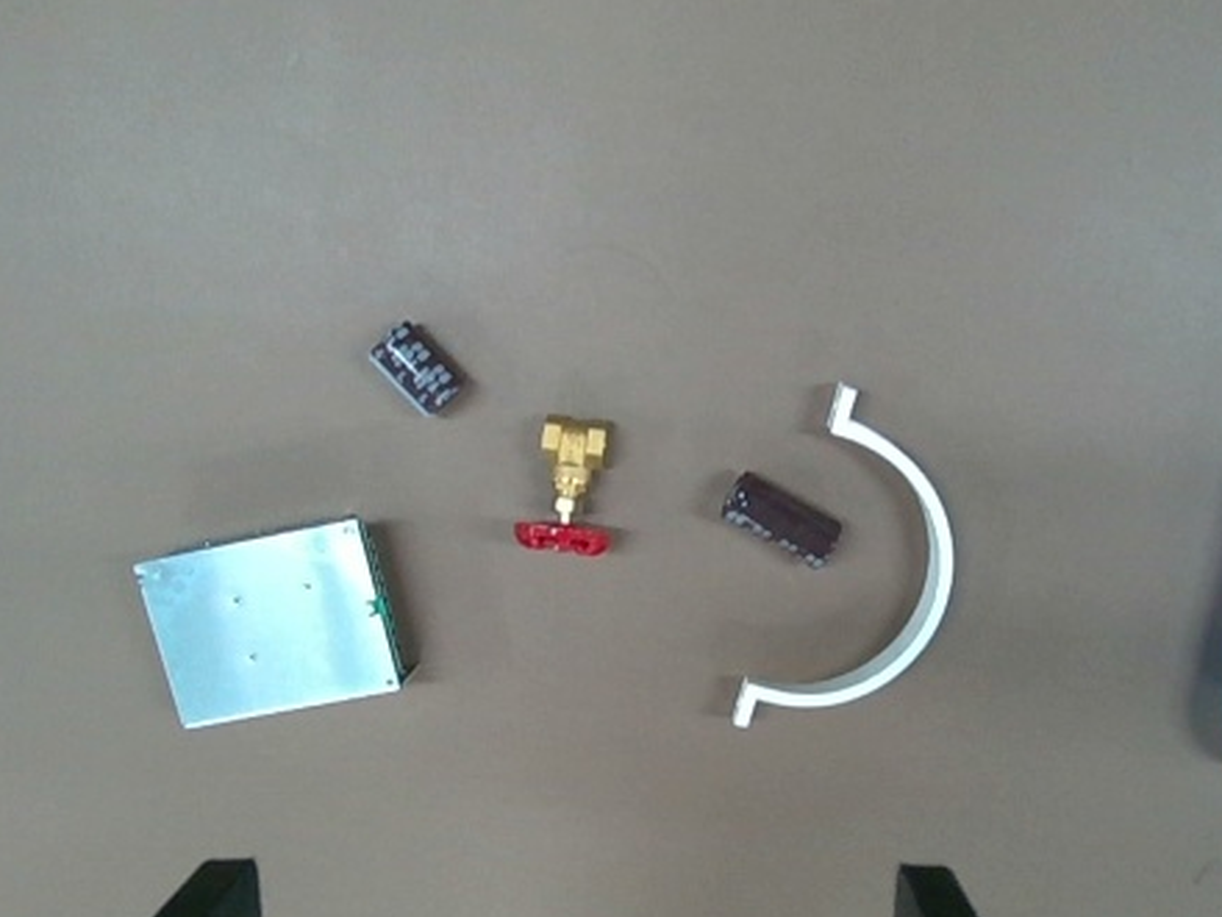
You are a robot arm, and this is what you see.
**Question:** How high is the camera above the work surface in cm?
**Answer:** 59.8

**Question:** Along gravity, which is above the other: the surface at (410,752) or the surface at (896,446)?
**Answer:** surface at (896,446)

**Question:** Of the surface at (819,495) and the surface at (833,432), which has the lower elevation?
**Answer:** surface at (819,495)

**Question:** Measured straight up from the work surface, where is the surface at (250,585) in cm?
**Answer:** 3.5

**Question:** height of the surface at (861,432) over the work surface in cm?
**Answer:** 2.3

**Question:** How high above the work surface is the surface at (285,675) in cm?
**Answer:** 3.5

